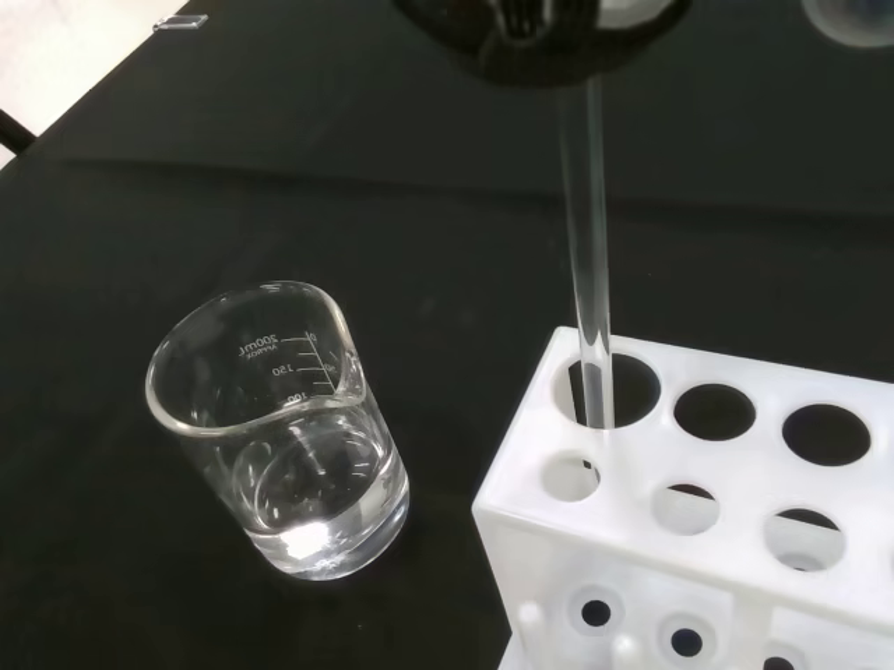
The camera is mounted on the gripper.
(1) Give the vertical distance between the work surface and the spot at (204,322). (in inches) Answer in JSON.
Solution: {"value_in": 4}
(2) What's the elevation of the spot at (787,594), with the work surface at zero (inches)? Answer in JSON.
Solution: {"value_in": 3}
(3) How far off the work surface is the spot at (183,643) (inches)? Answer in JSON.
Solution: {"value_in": 0}
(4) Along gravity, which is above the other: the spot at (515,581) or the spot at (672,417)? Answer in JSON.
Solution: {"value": "spot at (672,417)"}
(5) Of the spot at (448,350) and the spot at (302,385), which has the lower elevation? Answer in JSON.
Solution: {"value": "spot at (448,350)"}
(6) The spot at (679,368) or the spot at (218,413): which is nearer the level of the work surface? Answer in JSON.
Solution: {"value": "spot at (218,413)"}
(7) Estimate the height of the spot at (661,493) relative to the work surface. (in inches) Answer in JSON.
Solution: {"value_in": 3}
